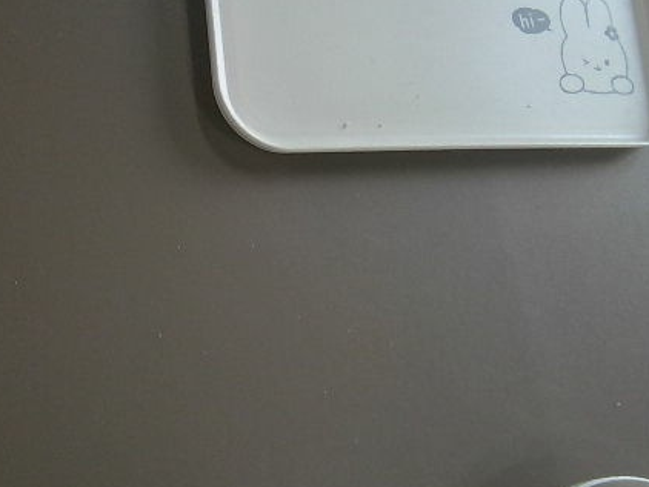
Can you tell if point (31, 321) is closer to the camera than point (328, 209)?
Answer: yes
